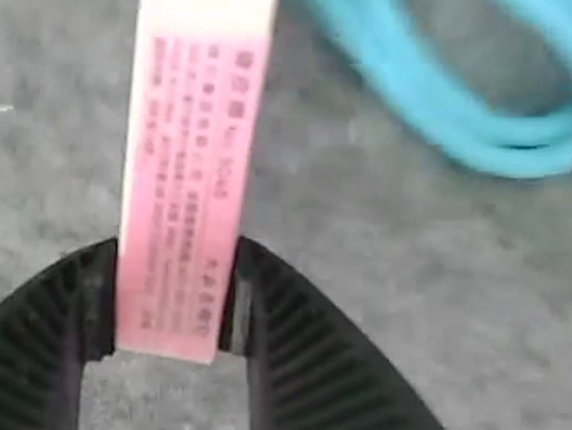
range the spot at pixel <218, 405> to the pink bar at <183, 178> (mm) = 79
range the spot at pixel <569, 301> to the spot at pixel <566, 429> (mm) = 35
range the spot at pixel <353, 177> to the spot at pixel <282, 204> (mm) = 15
